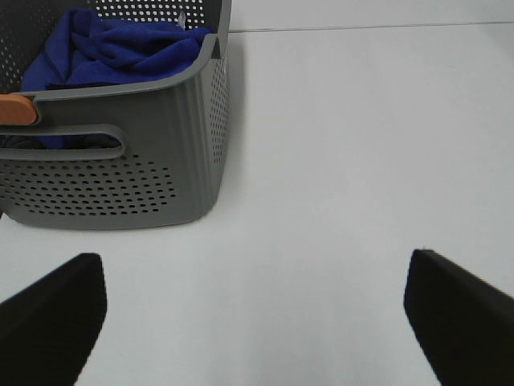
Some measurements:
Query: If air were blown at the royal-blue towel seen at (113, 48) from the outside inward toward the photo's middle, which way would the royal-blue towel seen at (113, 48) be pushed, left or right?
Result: right
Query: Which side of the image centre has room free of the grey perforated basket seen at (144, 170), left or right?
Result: right
